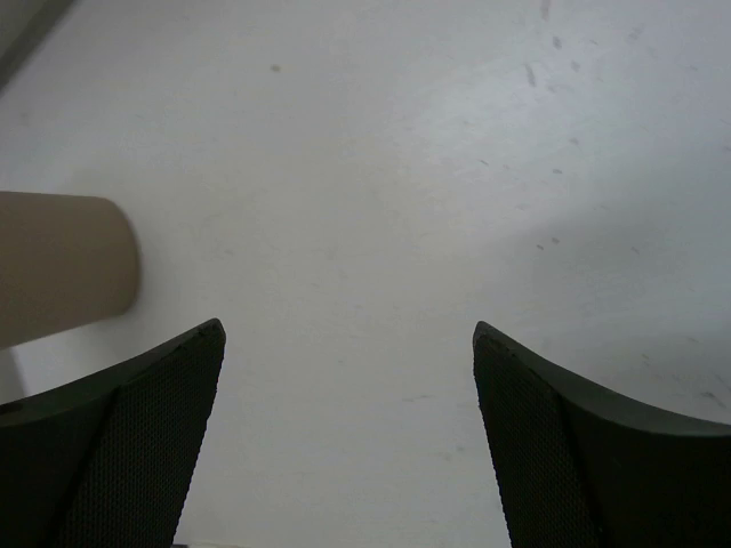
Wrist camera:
Estimate depth: the surface at (457,452). Answer in millimetres.
I'd estimate 380 millimeters.
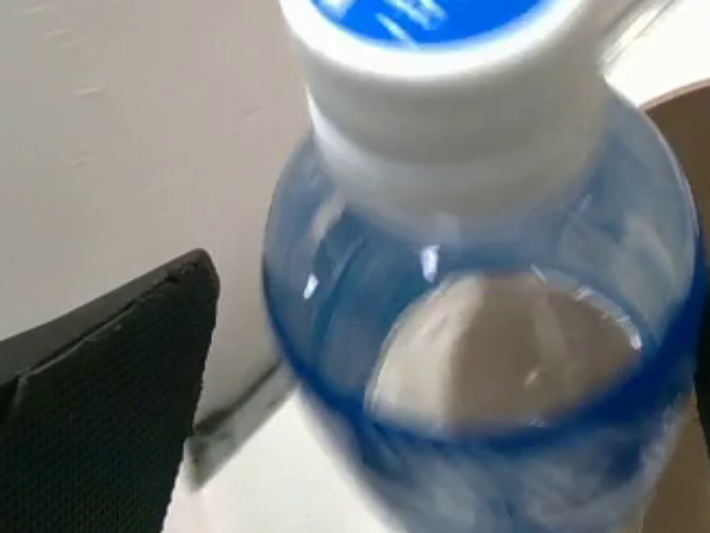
Estimate depth: the surface at (389,42). Answer in millimetres.
I'd estimate 80 millimeters.
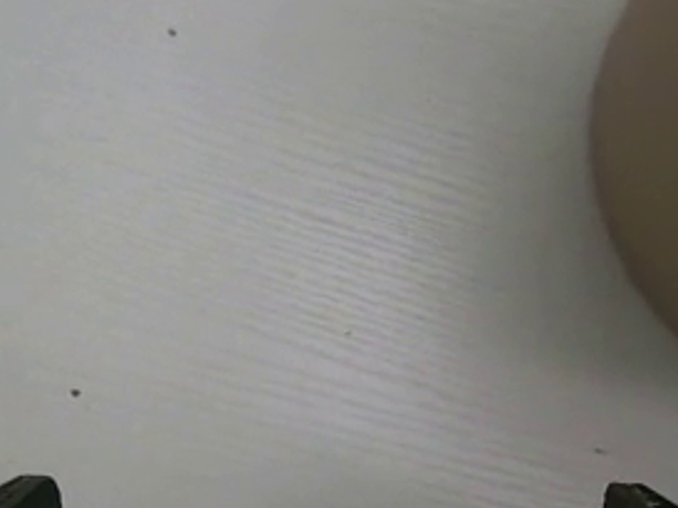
Estimate depth: the surface at (520,16). Answer in millimetres.
I'd estimate 305 millimeters.
